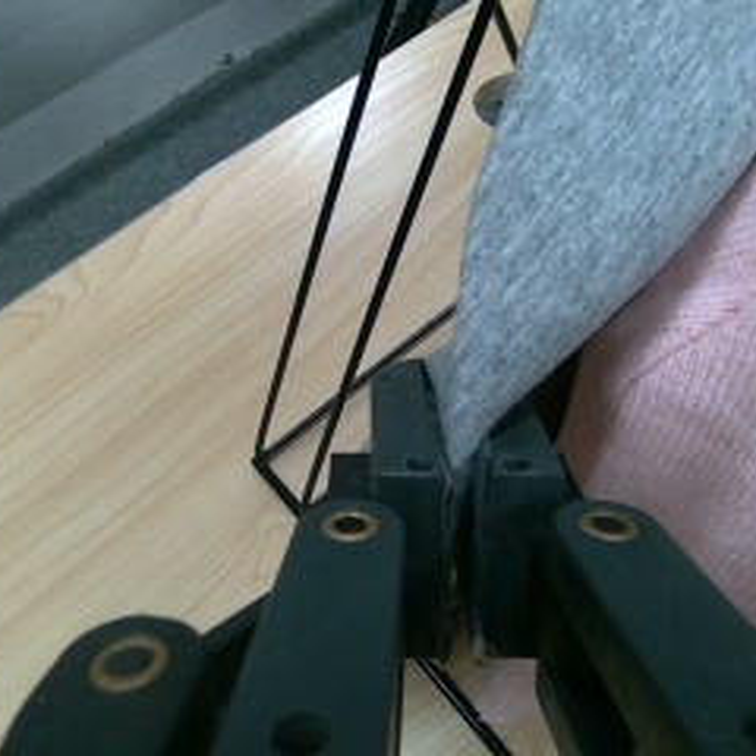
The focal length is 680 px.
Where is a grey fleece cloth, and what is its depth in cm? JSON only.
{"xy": [659, 86], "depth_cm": 8.4}
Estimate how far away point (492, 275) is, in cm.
8.6
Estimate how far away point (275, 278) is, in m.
0.32
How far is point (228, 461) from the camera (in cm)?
27.4
